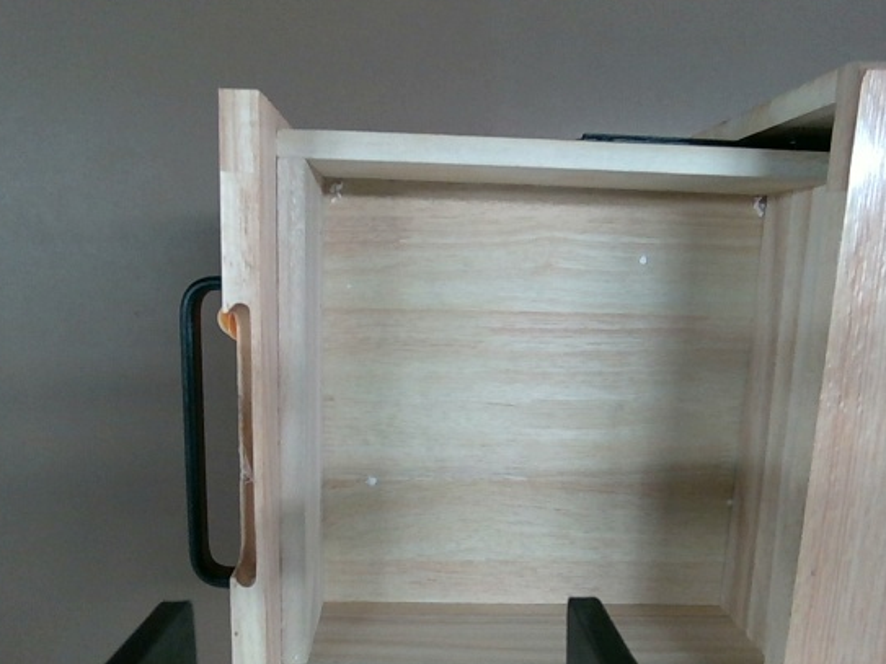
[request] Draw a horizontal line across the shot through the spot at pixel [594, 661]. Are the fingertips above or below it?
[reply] In the shot, the fingertips are above the spot at pixel [594, 661].
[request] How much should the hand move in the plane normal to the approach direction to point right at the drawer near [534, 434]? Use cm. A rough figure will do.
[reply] The gripper should go 8 cm right and 2 cm down.
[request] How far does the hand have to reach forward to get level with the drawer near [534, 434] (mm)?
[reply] Around 225 mm to go.
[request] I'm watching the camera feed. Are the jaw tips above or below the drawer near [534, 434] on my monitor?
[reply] In the image, the jaw tips are below the drawer near [534, 434].
